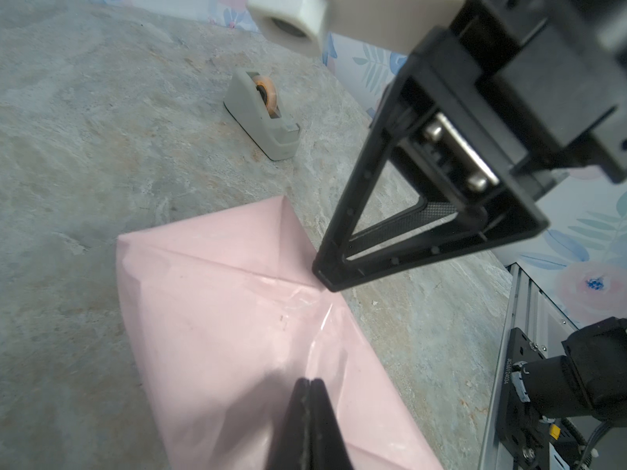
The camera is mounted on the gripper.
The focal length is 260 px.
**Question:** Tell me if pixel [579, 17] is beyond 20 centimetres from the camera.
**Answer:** No.

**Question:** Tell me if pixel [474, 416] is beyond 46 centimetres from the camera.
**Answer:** No.

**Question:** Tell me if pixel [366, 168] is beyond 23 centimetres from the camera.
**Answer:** No.

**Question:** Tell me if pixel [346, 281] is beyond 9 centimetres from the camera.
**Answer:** Yes.

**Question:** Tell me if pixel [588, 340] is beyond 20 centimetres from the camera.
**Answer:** Yes.

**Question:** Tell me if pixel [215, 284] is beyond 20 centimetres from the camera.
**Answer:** No.

